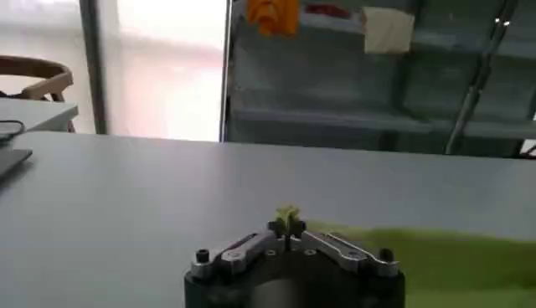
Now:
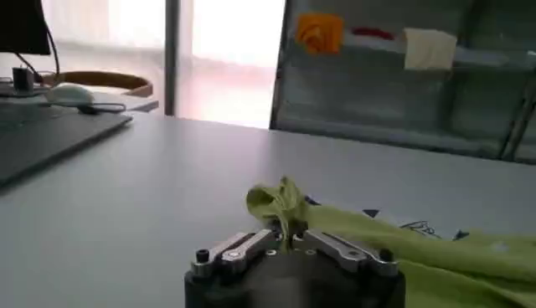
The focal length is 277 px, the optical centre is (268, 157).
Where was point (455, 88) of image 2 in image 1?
[407, 67]
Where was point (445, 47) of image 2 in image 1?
[404, 28]
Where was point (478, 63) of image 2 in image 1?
[433, 44]
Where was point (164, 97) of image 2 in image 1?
[90, 88]
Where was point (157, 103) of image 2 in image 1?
[75, 110]
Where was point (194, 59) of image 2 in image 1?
[122, 39]
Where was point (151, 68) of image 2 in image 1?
[68, 50]
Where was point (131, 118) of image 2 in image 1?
[29, 152]
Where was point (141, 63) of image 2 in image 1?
[56, 44]
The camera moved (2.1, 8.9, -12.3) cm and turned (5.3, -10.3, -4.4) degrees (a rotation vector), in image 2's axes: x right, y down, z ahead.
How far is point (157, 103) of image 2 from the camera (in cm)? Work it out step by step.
Same point in image 1: (75, 110)
Lens distortion: small
Without the rotation = (75, 110) rotated by (-5.3, 10.3, 4.4) degrees = (146, 128)
Disparity in y = 128 - 103 = 25 px
Pixels from centre = 128 - 157 = -29 px
Depth = (focal length * move down - pixels from centre * move ahead) / disparity = (277 * 8.9 - (-29) * (-12.3)) / 25 = (2465.3 - 356.7) / 25 = 2108.6 / 25 = 84.3 cm
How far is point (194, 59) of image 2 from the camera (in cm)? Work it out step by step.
Same point in image 1: (122, 39)
Lens distortion: small
Without the rotation = (122, 39) rotated by (-5.3, 10.3, 4.4) degrees = (192, 67)
Disparity in y = 67 - 59 = 8 px, too small to triangulate
Depth ~ 174.5 cm
